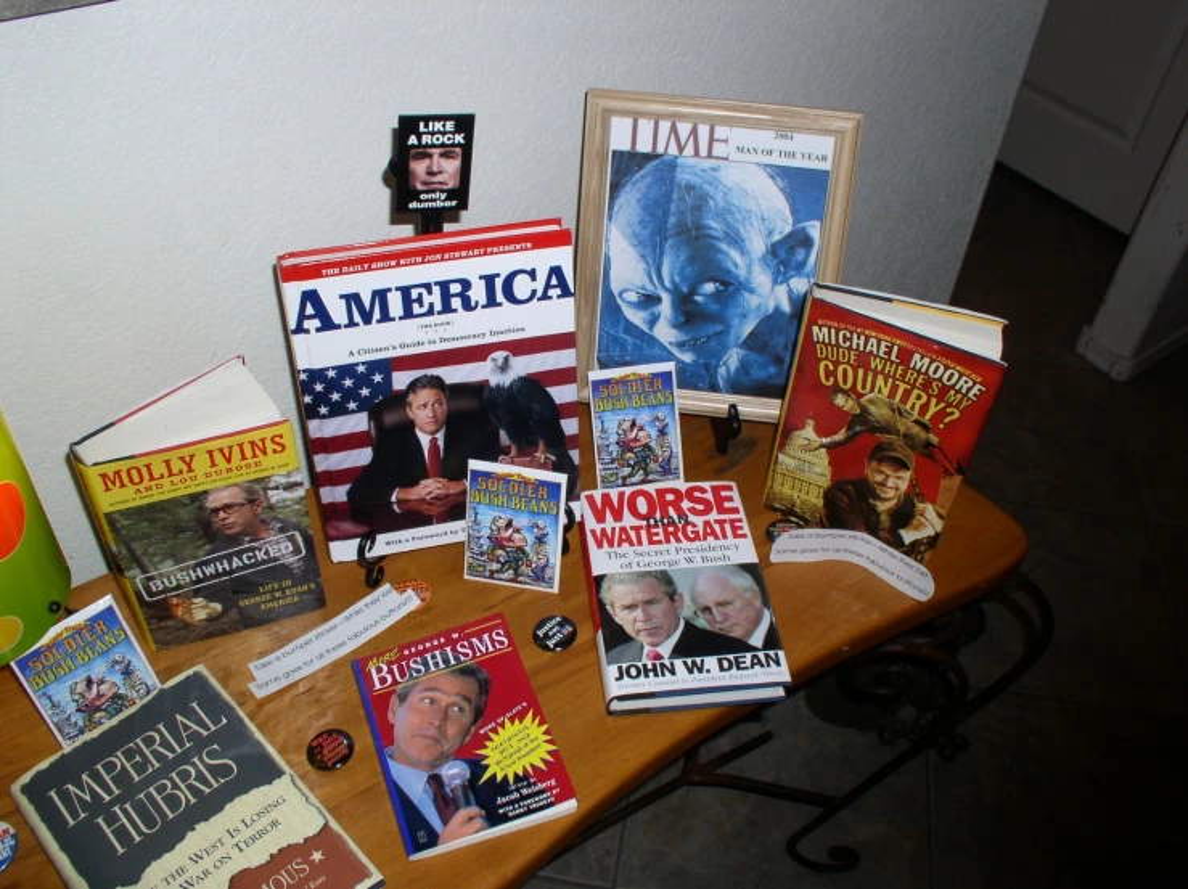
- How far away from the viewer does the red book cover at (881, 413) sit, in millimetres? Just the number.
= 1237
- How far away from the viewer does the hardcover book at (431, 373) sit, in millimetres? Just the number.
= 1221
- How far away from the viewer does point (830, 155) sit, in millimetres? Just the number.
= 1291
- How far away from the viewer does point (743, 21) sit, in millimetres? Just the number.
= 1340
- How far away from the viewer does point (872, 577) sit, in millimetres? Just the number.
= 1291
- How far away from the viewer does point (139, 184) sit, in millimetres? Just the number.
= 1135
